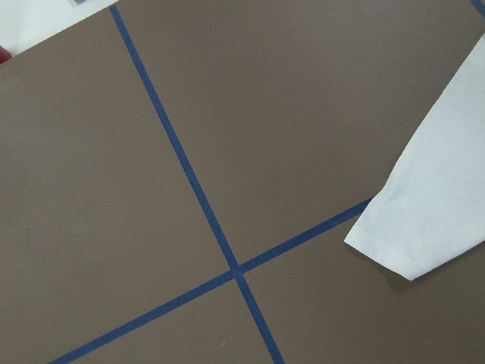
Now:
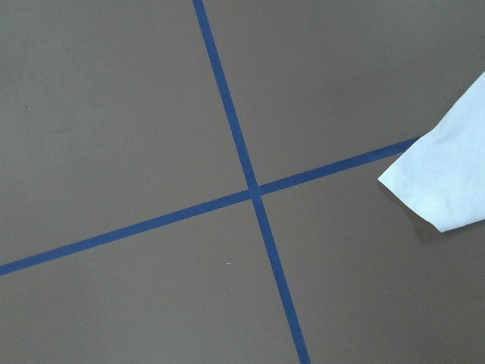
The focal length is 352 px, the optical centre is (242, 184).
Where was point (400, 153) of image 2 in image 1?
[358, 215]
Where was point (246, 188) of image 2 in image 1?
[229, 269]
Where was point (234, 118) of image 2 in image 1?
[208, 208]
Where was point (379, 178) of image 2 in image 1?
[345, 240]
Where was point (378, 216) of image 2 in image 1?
[352, 275]
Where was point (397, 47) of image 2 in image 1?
[336, 125]
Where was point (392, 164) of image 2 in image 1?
[353, 225]
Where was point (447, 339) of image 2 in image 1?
out of view
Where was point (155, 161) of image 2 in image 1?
[144, 258]
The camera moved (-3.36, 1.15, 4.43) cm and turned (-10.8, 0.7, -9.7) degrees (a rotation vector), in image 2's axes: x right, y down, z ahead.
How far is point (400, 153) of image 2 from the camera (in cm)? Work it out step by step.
Same point in image 1: (358, 215)
Lens distortion: small
Without the rotation = (358, 215) rotated by (10.8, -0.7, 9.7) degrees = (352, 167)
Disparity in x = 352 - 400 = -48 px
Pixels from centre = 352 - 242 = 110 px
Depth = (focal length * move right - pixels from centre * move ahead) / disparity = (352 * (-3.36) - 110 * 4.43) / (-48) = (-1182.72 - 487.3) / (-48) = -1670.02 / (-48) = 34.8 cm
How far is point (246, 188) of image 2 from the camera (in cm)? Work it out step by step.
Same point in image 1: (229, 269)
Lens distortion: small
Without the rotation = (229, 269) rotated by (10.8, -0.7, 9.7) degrees = (217, 198)
Disparity in x = 217 - 246 = -29 px
Pixels from centre = 217 - 242 = -25 px
Depth = (focal length * move right - pixels from centre * move ahead) / disparity = (352 * (-3.36) - (-25) * 4.43) / (-29) = (-1182.72 - (-110.75)) / (-29) = -1071.97 / (-29) = 37.0 cm
